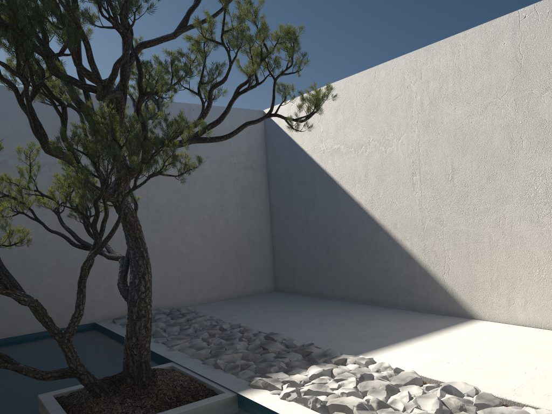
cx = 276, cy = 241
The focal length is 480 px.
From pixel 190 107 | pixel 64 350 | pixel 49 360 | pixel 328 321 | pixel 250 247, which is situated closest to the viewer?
pixel 64 350

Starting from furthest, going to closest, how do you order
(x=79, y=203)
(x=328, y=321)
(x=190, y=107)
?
1. (x=190, y=107)
2. (x=328, y=321)
3. (x=79, y=203)

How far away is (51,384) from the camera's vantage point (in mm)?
3667

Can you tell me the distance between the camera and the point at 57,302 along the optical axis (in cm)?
552

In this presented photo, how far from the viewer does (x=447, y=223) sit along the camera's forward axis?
482 centimetres

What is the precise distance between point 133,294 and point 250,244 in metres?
4.10

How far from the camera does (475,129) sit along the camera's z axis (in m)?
4.49

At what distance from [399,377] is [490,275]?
1.94 metres

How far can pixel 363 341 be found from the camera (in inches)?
162

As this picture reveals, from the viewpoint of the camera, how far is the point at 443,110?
187 inches

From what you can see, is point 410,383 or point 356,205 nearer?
point 410,383

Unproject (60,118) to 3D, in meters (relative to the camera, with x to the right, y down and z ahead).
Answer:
(-1.23, -0.70, 2.72)

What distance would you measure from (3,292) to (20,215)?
335 centimetres

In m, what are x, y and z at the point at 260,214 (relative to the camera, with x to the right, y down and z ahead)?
(-0.24, -0.41, 7.18)

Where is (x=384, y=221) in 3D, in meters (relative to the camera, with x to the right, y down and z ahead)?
(1.25, -0.23, 5.48)

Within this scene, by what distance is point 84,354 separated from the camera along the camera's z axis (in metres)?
4.47

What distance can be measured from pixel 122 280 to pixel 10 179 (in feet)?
3.47

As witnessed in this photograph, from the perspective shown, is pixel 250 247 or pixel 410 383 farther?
pixel 250 247

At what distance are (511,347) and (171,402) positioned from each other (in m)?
2.55

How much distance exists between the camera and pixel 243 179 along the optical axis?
7.01m

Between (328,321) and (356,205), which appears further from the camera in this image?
(356,205)

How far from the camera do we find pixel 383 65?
5314mm

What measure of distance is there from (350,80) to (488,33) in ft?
5.74
